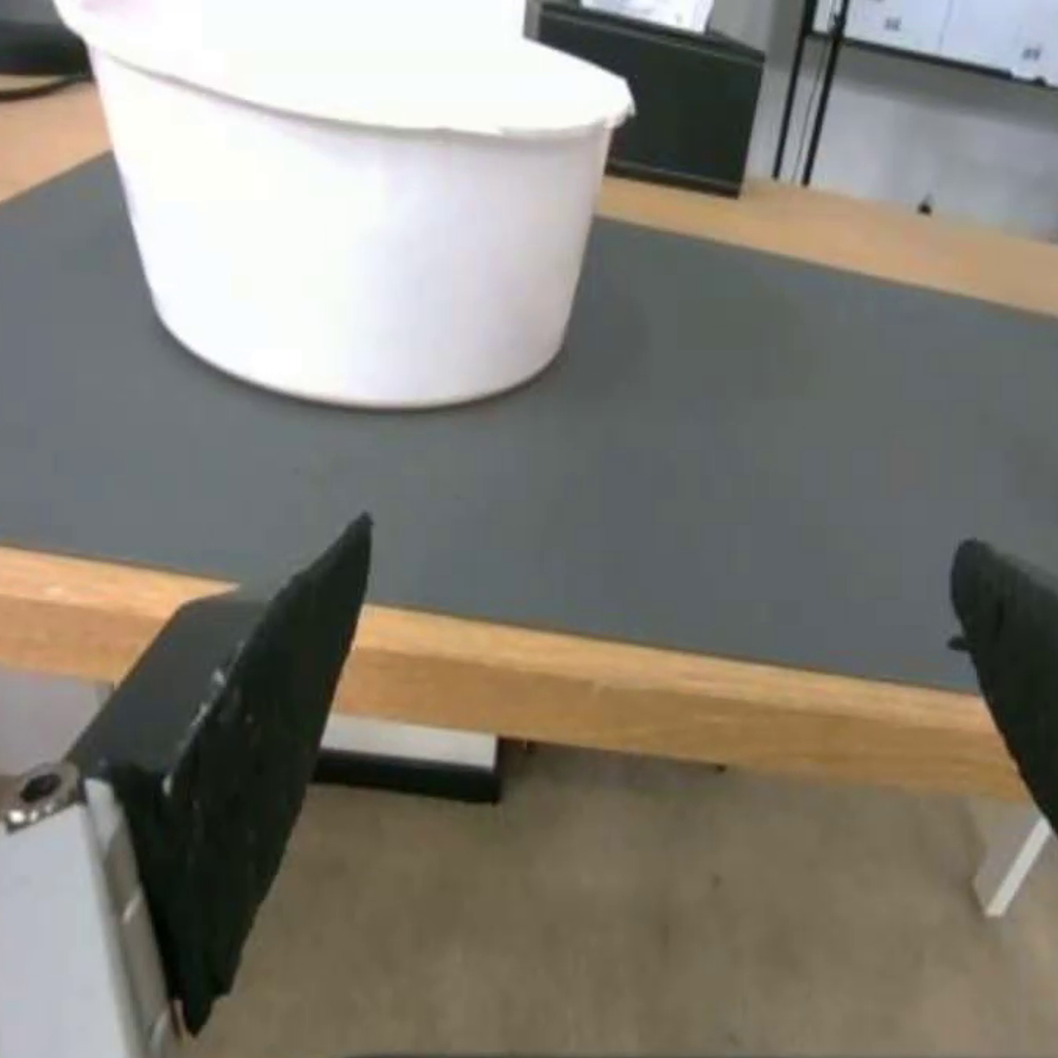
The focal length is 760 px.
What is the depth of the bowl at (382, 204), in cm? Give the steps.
True span ≈ 17.9 cm
Edges: (127, 204), (596, 204)
Apparent span = 596 - 127 = 469 px
Depth = focal length × true span / apparent span = 760 × 17.9 / 469 = 29.0 cm
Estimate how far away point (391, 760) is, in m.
1.14
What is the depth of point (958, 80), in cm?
282.7
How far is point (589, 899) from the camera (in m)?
1.08
